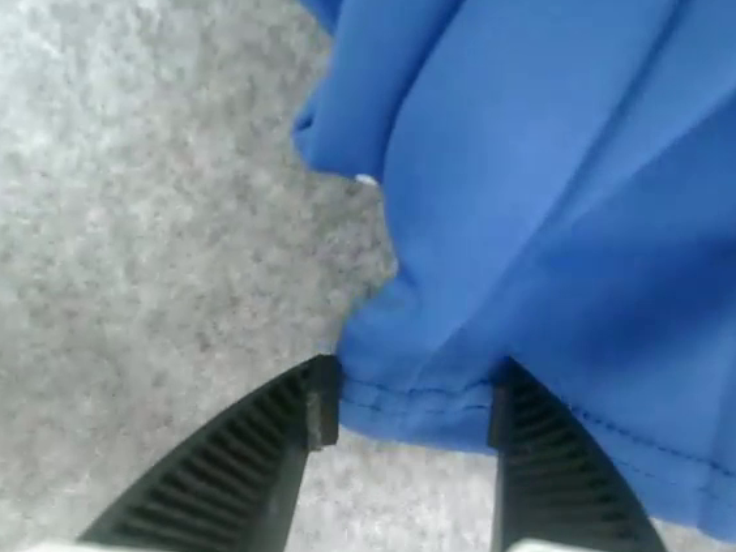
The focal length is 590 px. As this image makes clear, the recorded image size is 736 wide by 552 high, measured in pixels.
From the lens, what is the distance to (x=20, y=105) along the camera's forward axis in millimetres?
112

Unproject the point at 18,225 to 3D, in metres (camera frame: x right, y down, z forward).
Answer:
(-0.071, -0.010, 0.121)

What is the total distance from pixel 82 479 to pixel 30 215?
0.067 metres

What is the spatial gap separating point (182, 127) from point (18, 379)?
7.0 cm

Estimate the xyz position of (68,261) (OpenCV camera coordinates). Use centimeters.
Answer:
(-6.2, -0.3, 12.4)

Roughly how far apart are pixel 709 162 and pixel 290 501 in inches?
3.87

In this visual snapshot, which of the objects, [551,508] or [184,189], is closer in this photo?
[551,508]

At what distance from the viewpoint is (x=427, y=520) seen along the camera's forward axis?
0.149 meters

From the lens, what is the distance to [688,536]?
0.495ft

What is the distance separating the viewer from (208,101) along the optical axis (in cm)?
11.2

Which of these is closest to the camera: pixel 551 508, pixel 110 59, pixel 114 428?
pixel 551 508

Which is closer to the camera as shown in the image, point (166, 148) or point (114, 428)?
point (166, 148)

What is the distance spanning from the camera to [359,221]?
120mm

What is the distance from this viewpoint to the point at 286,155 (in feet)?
0.379

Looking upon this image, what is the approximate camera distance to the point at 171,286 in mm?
126

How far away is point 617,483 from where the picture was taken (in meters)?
0.090

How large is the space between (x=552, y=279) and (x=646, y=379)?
2.9cm

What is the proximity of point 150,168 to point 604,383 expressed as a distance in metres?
0.102

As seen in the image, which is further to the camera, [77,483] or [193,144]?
[77,483]

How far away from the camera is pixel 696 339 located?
0.116 metres

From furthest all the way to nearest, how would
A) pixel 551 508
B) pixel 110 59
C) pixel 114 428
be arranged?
pixel 114 428 → pixel 110 59 → pixel 551 508

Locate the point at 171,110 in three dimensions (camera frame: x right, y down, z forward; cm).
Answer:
(-3.7, -3.1, 11.3)

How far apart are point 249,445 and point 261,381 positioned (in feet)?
0.111
